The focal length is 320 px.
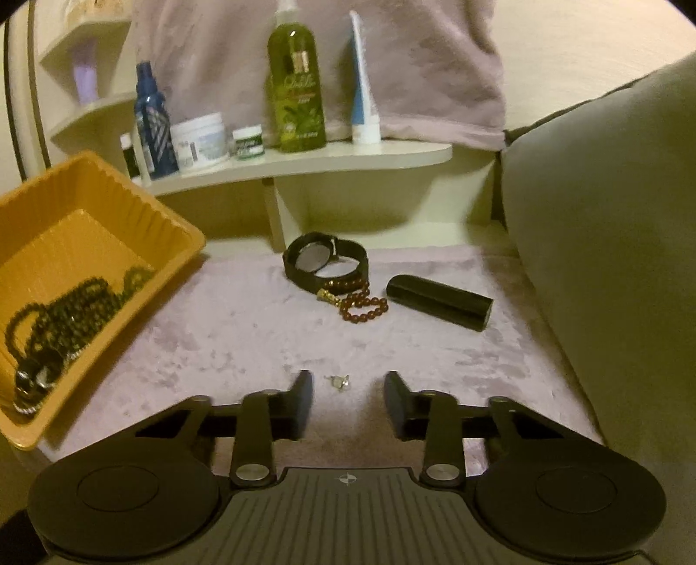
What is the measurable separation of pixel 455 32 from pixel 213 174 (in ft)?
0.934

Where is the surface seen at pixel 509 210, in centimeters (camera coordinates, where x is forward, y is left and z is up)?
(27.6, -15.8, 8.4)

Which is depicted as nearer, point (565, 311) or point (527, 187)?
point (565, 311)

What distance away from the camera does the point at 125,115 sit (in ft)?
1.112

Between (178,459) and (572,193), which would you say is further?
(572,193)

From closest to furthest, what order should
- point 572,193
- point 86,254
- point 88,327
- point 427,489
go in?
point 427,489 → point 572,193 → point 88,327 → point 86,254

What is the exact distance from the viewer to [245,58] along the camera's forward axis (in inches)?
10.93

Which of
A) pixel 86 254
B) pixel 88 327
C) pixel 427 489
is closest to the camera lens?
pixel 427 489

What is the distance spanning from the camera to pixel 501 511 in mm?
42

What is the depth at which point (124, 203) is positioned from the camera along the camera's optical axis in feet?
0.969

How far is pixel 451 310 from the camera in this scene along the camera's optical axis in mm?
216

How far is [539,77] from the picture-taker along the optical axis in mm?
264

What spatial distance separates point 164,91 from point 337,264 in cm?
31.3

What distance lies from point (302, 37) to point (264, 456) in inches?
12.94

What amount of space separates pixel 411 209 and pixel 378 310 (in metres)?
0.187

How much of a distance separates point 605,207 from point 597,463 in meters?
0.154

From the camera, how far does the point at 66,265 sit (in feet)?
0.841

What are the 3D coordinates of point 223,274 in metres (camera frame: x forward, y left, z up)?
(0.306, 0.119, 0.023)

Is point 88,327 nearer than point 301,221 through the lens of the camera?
Yes

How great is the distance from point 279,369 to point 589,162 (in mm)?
239

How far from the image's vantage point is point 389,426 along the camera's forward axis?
0.161 metres

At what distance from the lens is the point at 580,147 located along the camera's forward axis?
0.510 ft

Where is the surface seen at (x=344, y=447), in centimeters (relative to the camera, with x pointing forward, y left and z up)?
(15.4, 0.0, -7.6)
